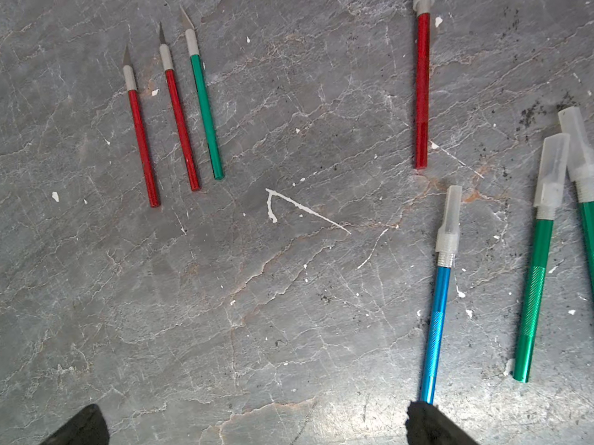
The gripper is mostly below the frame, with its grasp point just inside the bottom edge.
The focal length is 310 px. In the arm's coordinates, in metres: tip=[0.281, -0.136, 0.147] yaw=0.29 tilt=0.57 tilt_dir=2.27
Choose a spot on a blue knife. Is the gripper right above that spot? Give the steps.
Blue knife: at (437, 323)
Spot straight below the gripper: (302, 335)
Error right in the picture ≈ 0.087 m
Error up in the picture ≈ 0.013 m
Picture right, in the arm's axes = (cos(yaw), sin(yaw)) = (cos(0.29), sin(0.29)) = (0.958, 0.286)
Picture up, in the arm's axes = (-sin(yaw), cos(yaw)) = (-0.286, 0.958)
Move = error right × picture right + error up × picture up = 0.087 × (0.958, 0.286) + 0.013 × (-0.286, 0.958) = (0.080, 0.037) m
Target = tip + move = (0.281, -0.136) + (0.080, 0.037) = (0.361, -0.099) m
Distance to move = √(0.080² + 0.037²) = 0.088 m
Lined up (within 0.02 m)? 0.088 ≥ 0.02, so no
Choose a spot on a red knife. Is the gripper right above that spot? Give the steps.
Red knife: at (422, 86)
Spot straight below the gripper: (302, 335)
Error right in the picture ≈ 0.082 m
Error up in the picture ≈ 0.158 m
Picture right, in the arm's axes = (cos(yaw), sin(yaw)) = (cos(0.29), sin(0.29)) = (0.958, 0.286)
Picture up, in the arm's axes = (-sin(yaw), cos(yaw)) = (-0.286, 0.958)
Move = error right × picture right + error up × picture up = 0.082 × (0.958, 0.286) + 0.158 × (-0.286, 0.958) = (0.033, 0.175) m
Target = tip + move = (0.281, -0.136) + (0.033, 0.175) = (0.314, 0.039) m
Distance to move = √(0.033² + 0.175²) = 0.178 m
Lined up (within 0.02 m)? 0.178 ≥ 0.02, so no
